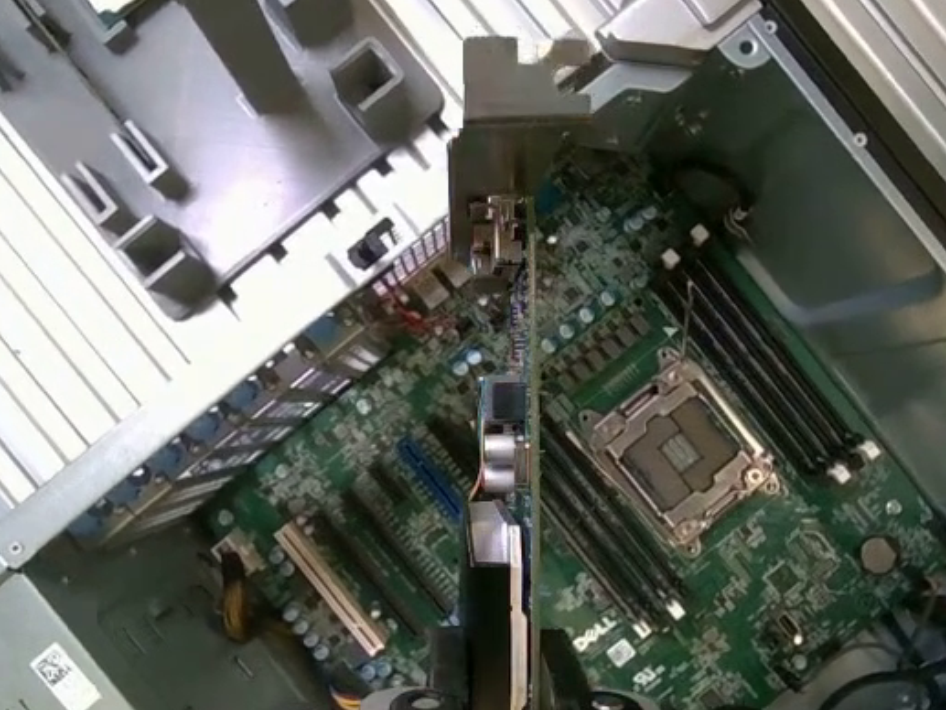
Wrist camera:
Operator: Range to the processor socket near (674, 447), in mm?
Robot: Close to 397 millimetres.
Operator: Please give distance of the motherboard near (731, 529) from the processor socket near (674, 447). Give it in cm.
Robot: Around 5.6 centimetres, point to point.
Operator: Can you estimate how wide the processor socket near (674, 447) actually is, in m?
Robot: That'd be about 0.075 metres.
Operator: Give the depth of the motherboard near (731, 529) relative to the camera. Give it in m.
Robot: Estimated at 0.398 metres.
